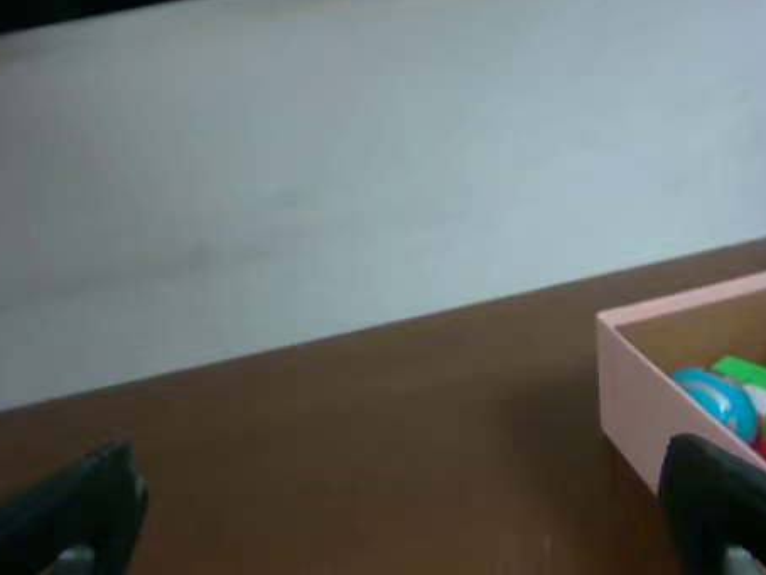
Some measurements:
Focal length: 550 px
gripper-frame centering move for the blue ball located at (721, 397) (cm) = right by 18.5, down by 13.4
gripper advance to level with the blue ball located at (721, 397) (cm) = 18.5
